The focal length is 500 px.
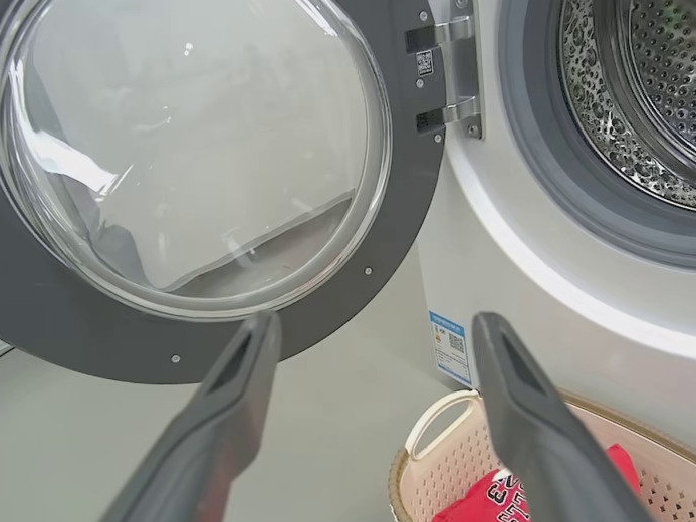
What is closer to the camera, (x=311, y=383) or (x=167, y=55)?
(x=167, y=55)

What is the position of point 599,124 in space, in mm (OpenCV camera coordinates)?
(326, -176, 641)

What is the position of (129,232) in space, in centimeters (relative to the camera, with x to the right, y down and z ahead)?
(-14.7, -1.9, 33.5)

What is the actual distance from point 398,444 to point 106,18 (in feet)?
1.826

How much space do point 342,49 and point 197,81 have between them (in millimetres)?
97

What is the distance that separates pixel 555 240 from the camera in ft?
1.543

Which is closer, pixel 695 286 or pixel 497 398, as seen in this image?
pixel 497 398

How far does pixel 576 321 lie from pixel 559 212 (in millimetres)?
106

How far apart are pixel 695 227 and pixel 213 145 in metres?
0.371

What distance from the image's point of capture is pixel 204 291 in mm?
357

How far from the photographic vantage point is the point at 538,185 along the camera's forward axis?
461 mm

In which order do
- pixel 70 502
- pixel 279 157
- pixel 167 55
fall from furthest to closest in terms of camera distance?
pixel 70 502
pixel 279 157
pixel 167 55

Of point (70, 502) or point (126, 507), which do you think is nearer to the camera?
point (126, 507)

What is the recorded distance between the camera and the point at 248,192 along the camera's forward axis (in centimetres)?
34.9

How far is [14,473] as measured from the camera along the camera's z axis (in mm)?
716

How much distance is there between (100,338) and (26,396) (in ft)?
2.049

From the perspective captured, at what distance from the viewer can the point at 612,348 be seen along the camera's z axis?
1.466 ft

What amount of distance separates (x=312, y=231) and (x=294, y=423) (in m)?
0.435

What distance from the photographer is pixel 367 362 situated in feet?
2.589

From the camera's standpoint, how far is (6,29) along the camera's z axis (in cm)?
30.4

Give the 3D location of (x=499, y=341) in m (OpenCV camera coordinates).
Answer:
(0.028, 0.015, 0.091)

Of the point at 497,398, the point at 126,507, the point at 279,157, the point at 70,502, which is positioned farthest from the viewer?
the point at 70,502

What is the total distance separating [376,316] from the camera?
2.912ft
